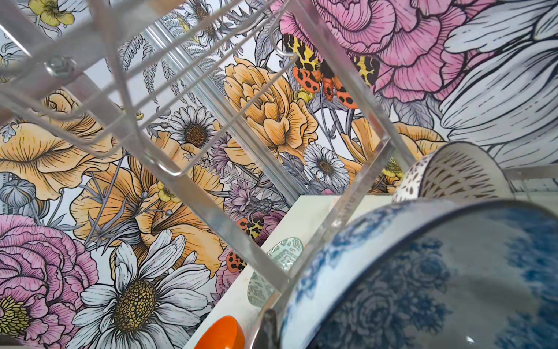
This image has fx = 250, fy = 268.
(1) What depth would a depth sensor at the camera report for the black-and-white patterned bowl at pixel (451, 174)? Roughly is fine.
Solution: About 197 mm.
(2) Which one is more distant from the lens: the spot at pixel (395, 61) or the spot at pixel (243, 198)?
Solution: The spot at pixel (243, 198).
(3) Please tell me the depth of the spot at pixel (234, 92) as seen from the camera. Roughly is fine.
Solution: About 601 mm.
(4) So how far away from us is the spot at pixel (297, 58) in this picture? Roughly is fine.
Solution: About 384 mm.
(5) how far is it the spot at pixel (234, 92) to the black-and-white patterned bowl at pixel (451, 174)
Roughly is fine.
Solution: About 508 mm.
(6) Which is further into the scene, the spot at pixel (434, 169) or the spot at pixel (292, 162)?
Solution: The spot at pixel (292, 162).
